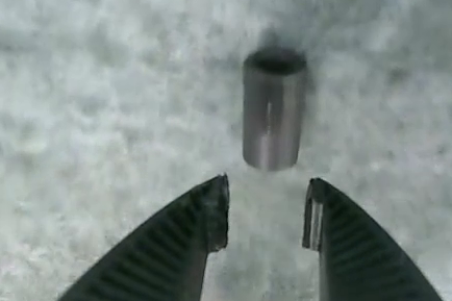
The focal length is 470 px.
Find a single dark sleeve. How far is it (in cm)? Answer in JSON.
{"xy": [275, 108], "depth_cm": 13.6}
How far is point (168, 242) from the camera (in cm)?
10.2
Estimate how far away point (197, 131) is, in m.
0.156
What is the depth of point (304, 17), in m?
0.132
